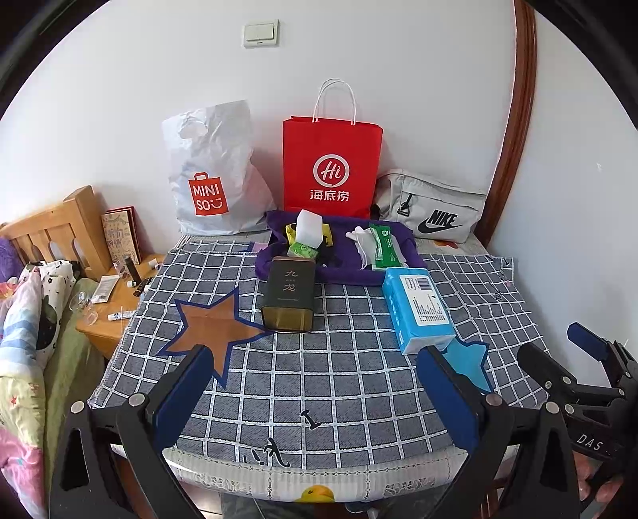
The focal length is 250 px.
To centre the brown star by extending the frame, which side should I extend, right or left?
left
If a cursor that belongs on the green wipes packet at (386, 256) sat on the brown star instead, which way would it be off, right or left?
left
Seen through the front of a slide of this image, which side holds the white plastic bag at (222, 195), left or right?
left
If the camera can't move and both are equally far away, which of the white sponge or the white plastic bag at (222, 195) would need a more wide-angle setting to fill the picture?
the white plastic bag
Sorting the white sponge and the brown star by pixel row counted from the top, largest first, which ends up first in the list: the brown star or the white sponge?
the brown star
